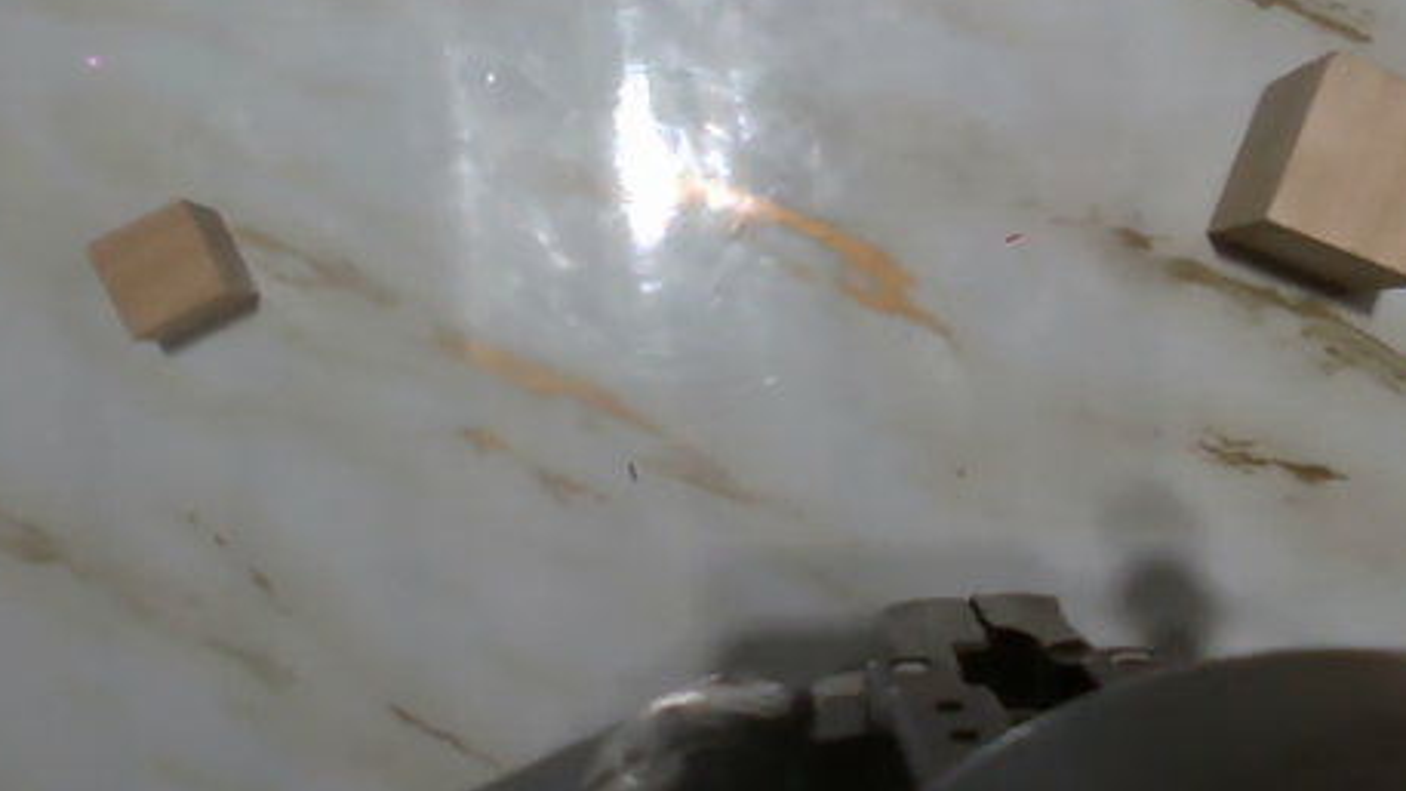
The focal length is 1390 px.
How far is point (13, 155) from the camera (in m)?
0.418
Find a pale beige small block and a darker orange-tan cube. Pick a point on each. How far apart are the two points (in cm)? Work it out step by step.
Pale beige small block: pixel (1352, 173), depth ≈ 38.1 cm
Darker orange-tan cube: pixel (173, 272), depth ≈ 39.1 cm
Offset in the image plane ≈ 32.6 cm
Depth offset = 39.1 - 38.1 = 1.0 cm
Straight-line distance = √(offset in the image plane² + depth offset²) = √(32.6² + 1.0²) = 32.6 cm
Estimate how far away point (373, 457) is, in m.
0.418
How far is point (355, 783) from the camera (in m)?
0.414
